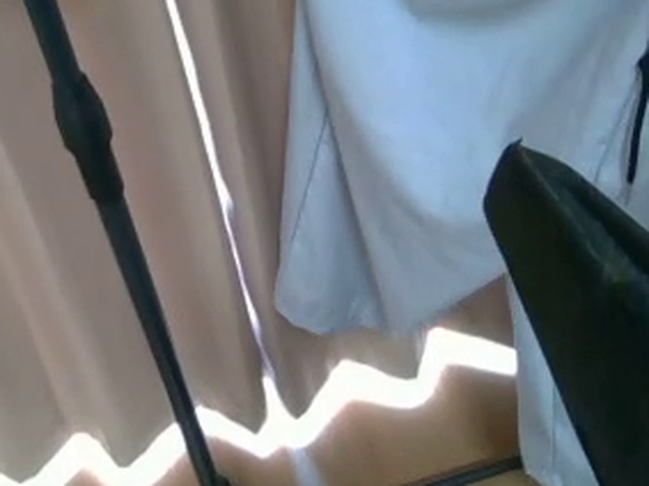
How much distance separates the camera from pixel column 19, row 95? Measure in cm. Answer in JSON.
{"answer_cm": 74.9}

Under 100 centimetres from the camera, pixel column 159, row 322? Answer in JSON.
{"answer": true}

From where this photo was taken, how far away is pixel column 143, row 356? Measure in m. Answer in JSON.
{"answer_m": 1.082}

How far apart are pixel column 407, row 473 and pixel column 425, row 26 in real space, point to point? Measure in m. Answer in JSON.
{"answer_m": 0.746}

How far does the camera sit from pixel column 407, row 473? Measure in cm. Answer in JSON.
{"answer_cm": 118.3}

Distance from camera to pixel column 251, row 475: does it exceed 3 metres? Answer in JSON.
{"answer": false}

